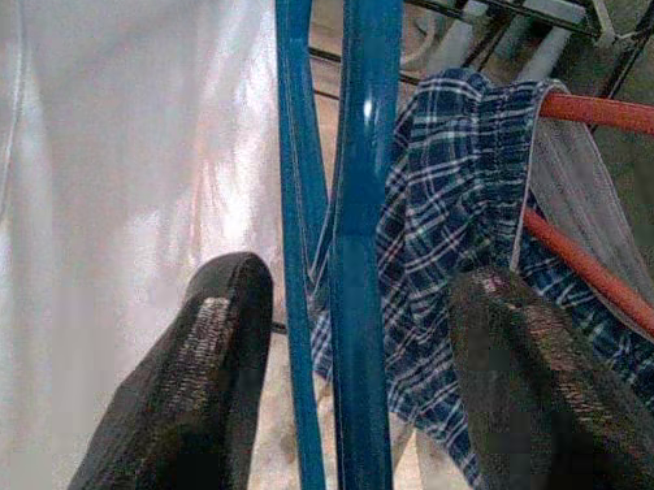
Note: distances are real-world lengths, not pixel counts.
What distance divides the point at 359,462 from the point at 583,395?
37mm

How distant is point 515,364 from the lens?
0.072 meters

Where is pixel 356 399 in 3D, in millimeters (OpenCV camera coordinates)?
(5, 27, 91)

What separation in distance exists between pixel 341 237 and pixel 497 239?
14.8cm

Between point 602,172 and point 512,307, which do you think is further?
point 602,172

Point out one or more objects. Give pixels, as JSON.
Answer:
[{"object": "blue hanger", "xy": [355, 215]}]

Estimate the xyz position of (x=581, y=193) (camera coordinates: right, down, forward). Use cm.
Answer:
(11.1, -2.3, 23.7)

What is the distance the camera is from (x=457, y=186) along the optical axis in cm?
23.9

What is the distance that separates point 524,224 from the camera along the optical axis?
0.237m

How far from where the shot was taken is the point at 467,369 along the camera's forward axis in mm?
91

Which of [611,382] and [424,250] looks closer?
[611,382]

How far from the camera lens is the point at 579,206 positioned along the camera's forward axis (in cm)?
23.9

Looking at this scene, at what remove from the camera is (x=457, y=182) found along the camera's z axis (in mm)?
238

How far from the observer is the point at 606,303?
0.773 ft

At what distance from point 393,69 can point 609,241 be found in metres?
0.182

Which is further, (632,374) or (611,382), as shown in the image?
(632,374)

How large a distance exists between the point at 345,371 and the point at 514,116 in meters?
0.160

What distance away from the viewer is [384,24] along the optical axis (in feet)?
0.332
